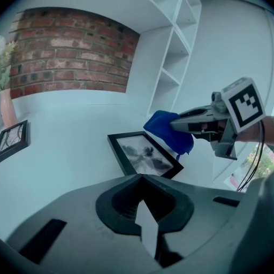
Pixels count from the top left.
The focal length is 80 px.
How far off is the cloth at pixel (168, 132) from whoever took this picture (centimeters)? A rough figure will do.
19 cm
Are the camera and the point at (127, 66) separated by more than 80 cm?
no
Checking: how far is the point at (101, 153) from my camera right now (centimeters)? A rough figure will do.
15 cm
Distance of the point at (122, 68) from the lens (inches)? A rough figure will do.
18 in
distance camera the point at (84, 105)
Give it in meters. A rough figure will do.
0.37 m
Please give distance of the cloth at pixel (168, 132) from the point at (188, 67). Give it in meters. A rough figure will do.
0.93 m
